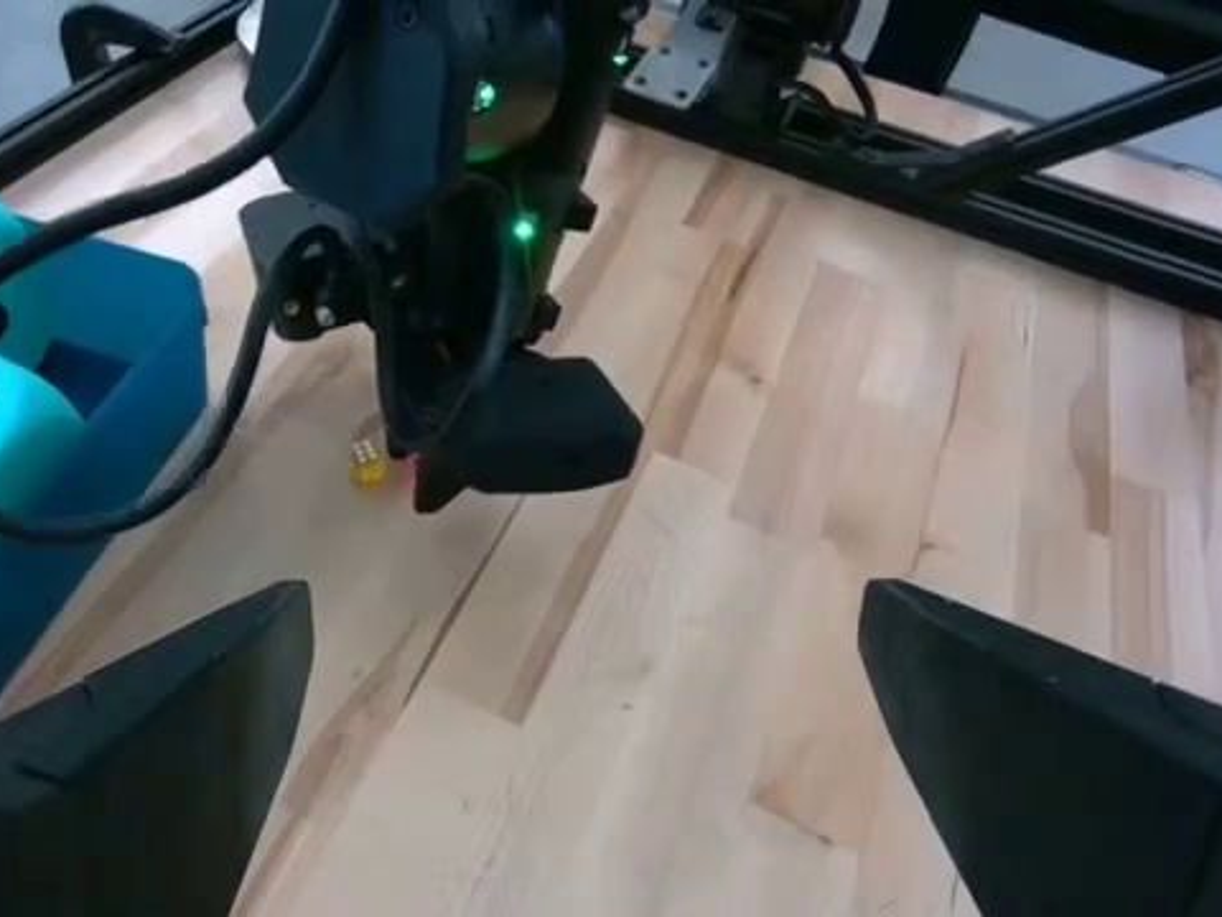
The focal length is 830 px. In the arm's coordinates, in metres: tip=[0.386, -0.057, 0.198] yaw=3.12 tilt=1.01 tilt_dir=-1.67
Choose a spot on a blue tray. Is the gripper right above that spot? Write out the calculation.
Blue tray: at (100, 319)
Where the gripper would land: (478, 908)
Error right in the picture ≈ -0.188 m
Error up in the picture ≈ 0.240 m
Picture right, in the arm's axes = (cos(yaw), sin(yaw)) = (cos(3.12), sin(3.12)) = (-1.000, 0.022)
Picture up, in the arm's axes = (-sin(yaw), cos(yaw)) = (-0.022, -1.000)
Move = error right * picture right + error up * picture up = -0.188 * (-1.000, 0.022) + 0.240 * (-0.022, -1.000) = (0.183, -0.244) m
Goal = tip + move = (0.386, -0.057) + (0.183, -0.244) = (0.569, -0.301) m
Length of the move = sqrt(0.183^2 + (-0.244)^2) = 0.305 m
Lined up (within 0.02 m)? 0.305 >= 0.02, so no
